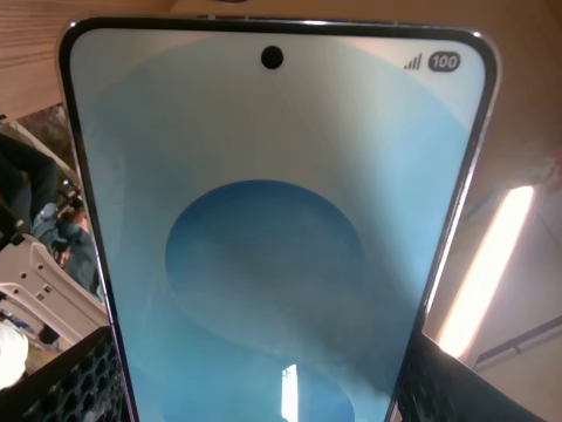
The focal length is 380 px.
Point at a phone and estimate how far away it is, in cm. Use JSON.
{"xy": [276, 135], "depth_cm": 6.7}
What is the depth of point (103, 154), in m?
0.070
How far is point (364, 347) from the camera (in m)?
0.088
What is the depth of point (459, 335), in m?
2.309
